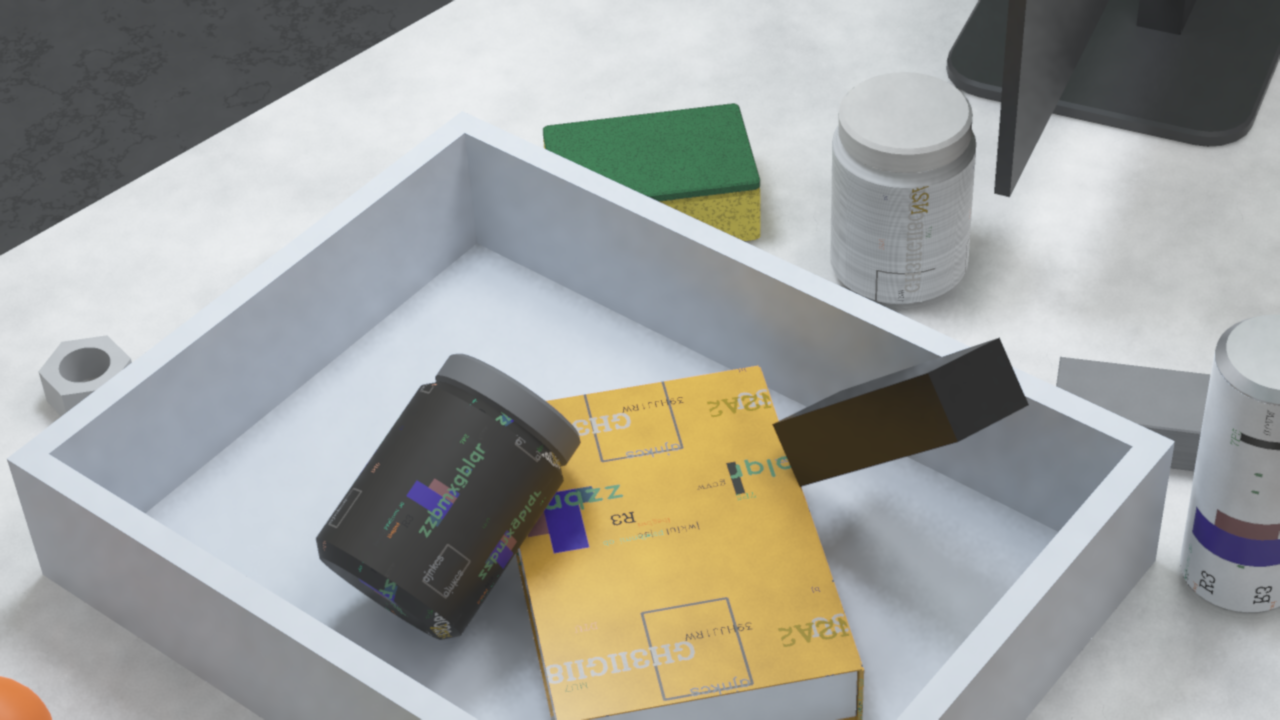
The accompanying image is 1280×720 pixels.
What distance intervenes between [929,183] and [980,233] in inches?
4.10

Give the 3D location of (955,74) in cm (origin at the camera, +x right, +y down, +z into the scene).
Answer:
(17.3, -15.7, 132.6)

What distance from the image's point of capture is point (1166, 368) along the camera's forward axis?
1.163m

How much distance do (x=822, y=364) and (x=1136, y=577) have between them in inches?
6.86

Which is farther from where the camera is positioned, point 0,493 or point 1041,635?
point 0,493

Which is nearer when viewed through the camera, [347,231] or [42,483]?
[42,483]

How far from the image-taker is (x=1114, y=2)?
136.7 centimetres

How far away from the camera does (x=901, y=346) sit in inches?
42.50

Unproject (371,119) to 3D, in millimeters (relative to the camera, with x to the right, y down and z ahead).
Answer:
(-148, -132, 1332)

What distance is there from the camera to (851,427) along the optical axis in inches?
40.13

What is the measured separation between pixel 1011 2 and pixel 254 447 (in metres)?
0.407

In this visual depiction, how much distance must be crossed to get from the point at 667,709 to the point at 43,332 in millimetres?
417

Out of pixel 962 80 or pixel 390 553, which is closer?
pixel 390 553

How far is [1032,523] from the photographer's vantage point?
1089 mm

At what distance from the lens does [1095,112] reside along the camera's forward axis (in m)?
1.297

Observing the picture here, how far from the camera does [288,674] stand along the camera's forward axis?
985mm

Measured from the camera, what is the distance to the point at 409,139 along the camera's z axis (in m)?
1.317

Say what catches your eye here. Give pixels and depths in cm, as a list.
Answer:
- book (685,565): 103.4 cm
- block (902,413): 98.9 cm
